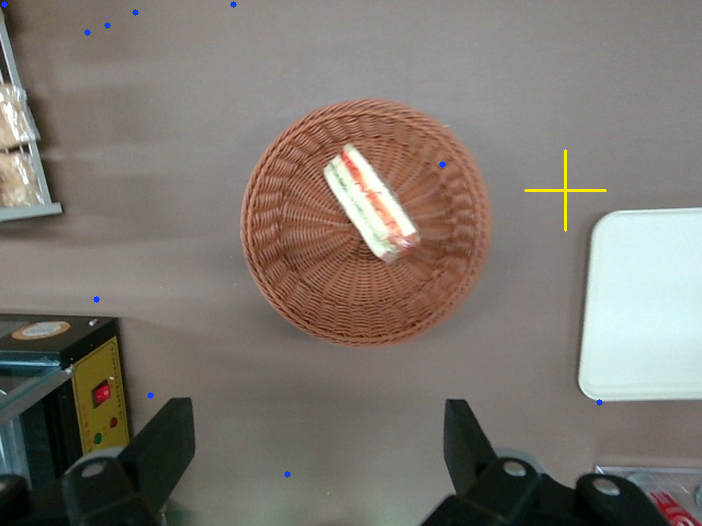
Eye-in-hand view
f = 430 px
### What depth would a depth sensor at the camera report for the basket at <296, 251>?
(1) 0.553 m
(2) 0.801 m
1

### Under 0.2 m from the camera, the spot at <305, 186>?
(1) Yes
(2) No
2

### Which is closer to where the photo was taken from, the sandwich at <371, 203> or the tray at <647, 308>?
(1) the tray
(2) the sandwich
2

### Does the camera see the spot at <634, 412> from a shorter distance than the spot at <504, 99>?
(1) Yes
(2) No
2

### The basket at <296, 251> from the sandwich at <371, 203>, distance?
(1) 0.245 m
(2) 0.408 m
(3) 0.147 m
3

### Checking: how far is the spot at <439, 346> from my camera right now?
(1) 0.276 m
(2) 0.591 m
2

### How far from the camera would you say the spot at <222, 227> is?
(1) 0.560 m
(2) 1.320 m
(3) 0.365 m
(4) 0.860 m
1

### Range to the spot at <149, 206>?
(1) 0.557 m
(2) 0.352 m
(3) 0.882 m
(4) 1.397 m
1

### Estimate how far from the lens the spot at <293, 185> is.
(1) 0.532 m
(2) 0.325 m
1

